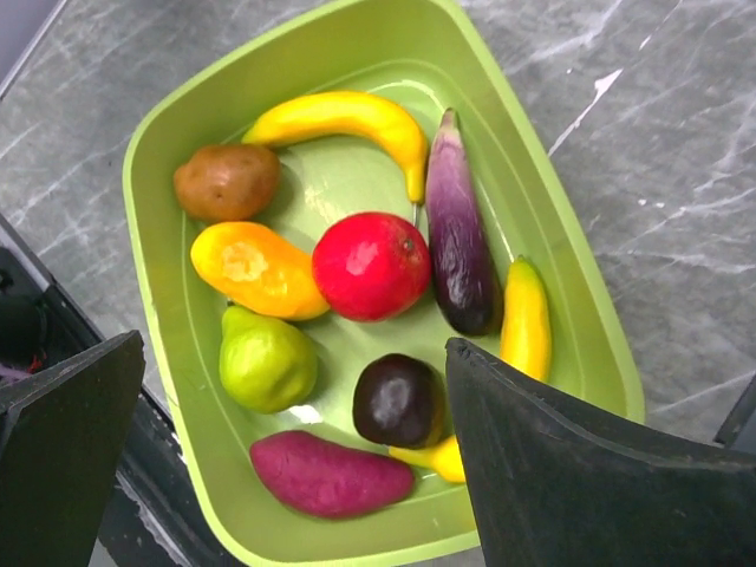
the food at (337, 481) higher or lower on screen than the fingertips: lower
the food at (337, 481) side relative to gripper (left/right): right
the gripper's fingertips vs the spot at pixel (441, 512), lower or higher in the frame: higher
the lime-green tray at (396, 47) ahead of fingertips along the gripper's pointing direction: 307 millimeters
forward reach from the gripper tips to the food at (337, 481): 37 millimeters
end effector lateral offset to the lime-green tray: right 70 millimeters
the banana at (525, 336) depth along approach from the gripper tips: 102 millimeters
